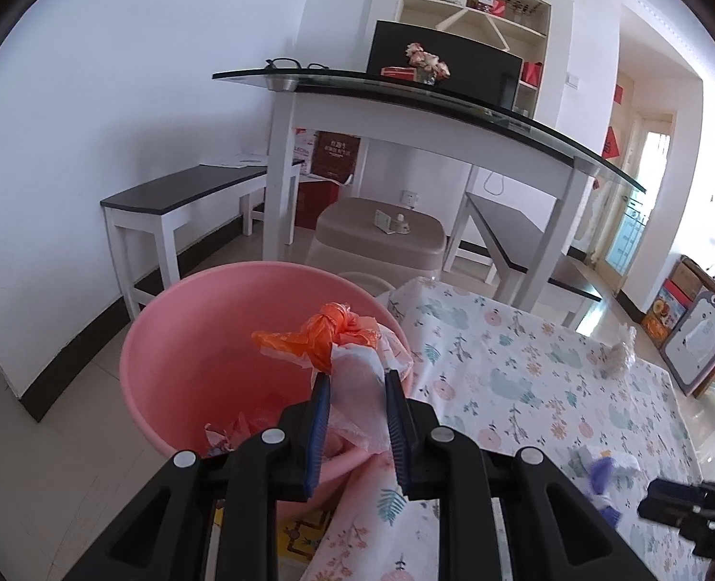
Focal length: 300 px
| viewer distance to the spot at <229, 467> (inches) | 2.6 |
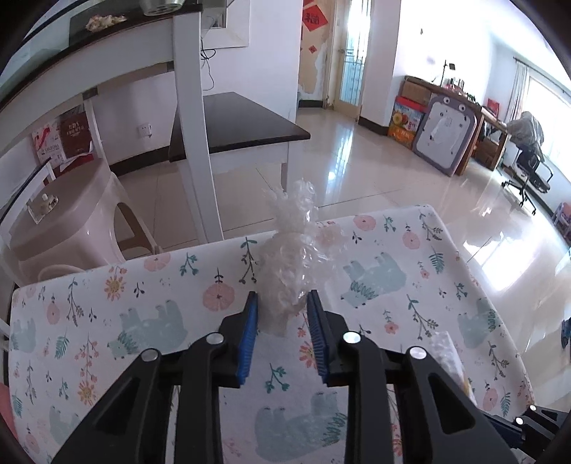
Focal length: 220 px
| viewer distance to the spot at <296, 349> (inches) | 4.9 |
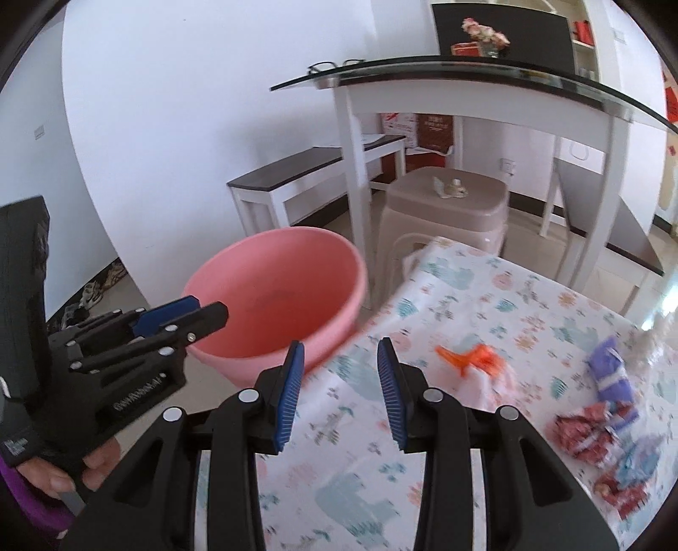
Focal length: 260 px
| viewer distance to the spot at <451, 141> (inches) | 50.2 |
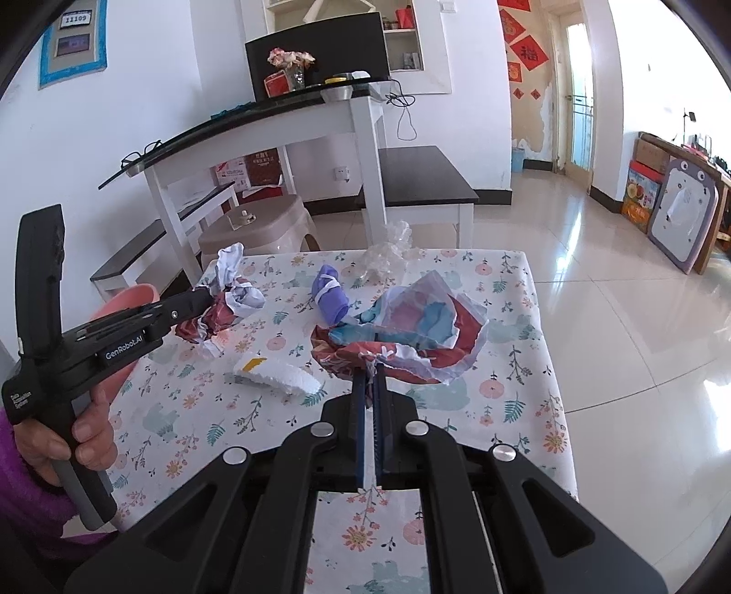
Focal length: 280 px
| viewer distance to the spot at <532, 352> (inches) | 9.3 |
